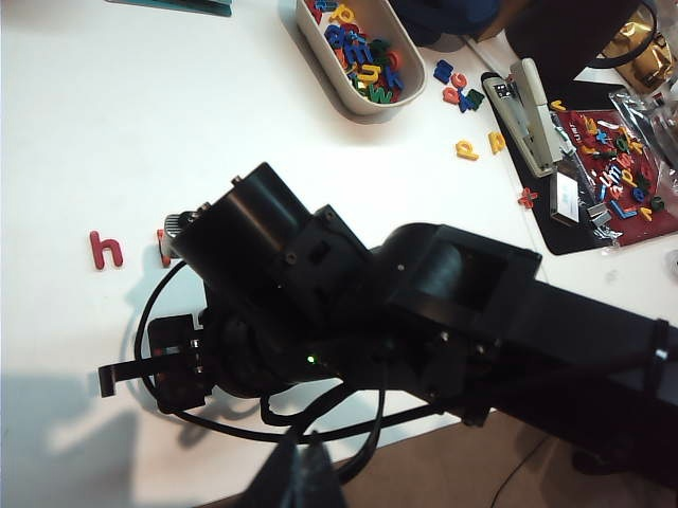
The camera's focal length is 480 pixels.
| L/R of the red letter at (109,243) w.r.t. gripper | left |
| the red letter at (109,243) distance along gripper axis | 286mm |
